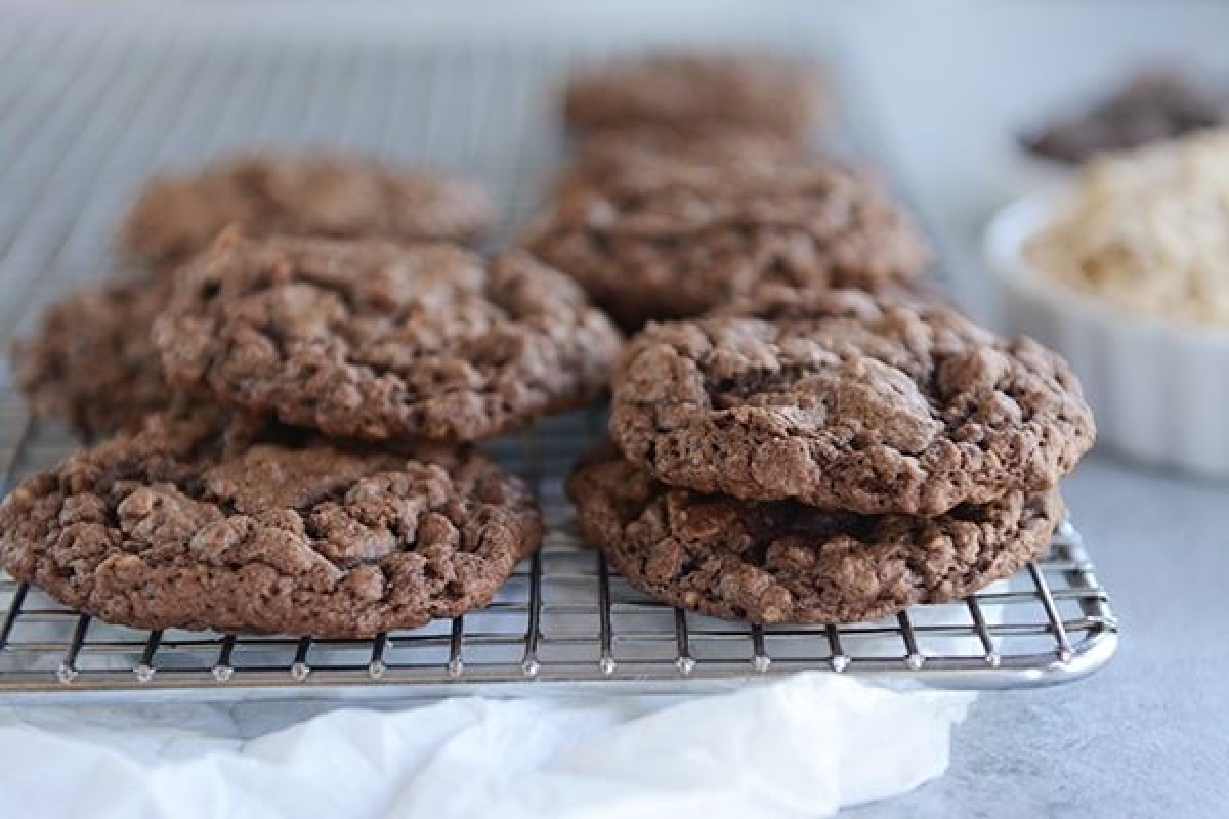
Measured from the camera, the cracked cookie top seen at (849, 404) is 0.393m away.
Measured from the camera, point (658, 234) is 0.483m away.
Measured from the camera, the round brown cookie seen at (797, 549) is 0.388m away.
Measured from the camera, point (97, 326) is 0.476m away.
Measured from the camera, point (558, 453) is 0.469m away.
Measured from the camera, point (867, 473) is 0.380m away.
